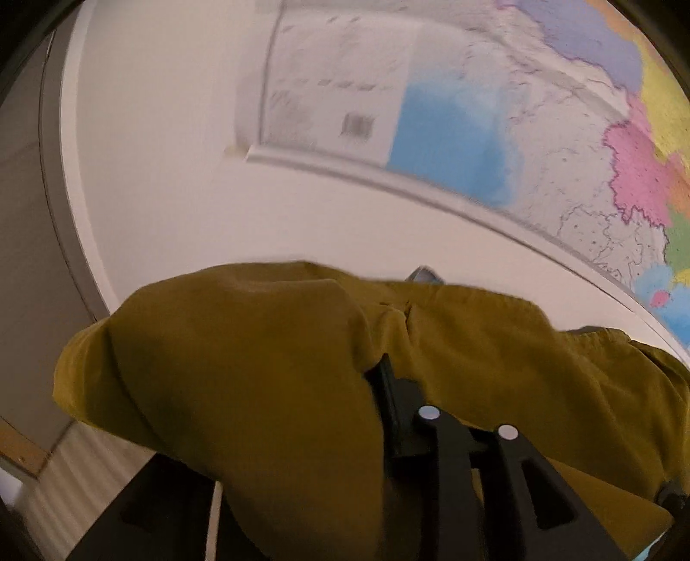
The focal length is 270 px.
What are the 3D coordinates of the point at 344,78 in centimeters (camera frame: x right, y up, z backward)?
(-0.2, 18.5, -17.6)

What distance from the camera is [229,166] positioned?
0.27 metres

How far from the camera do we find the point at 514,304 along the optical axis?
204mm

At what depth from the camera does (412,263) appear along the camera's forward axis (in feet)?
0.83

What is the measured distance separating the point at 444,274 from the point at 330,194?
0.14 m

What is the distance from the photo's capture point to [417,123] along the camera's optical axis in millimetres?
180

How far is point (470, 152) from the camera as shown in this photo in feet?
0.58

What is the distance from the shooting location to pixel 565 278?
194mm

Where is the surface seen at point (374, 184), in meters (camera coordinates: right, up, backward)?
(0.025, 0.098, -0.226)

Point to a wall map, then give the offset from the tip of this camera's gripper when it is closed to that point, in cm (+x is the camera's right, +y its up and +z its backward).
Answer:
(496, 142), offset (12.0, 15.4, -3.2)

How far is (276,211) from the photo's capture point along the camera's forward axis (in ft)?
0.92

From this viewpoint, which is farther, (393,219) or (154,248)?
(154,248)

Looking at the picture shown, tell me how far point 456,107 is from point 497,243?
12.4 centimetres

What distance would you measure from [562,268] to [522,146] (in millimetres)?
121

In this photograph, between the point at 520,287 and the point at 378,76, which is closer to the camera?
the point at 378,76

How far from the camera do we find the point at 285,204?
27.2 cm

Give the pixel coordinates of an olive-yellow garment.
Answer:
(268,371)

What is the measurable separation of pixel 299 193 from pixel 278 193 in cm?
2.7
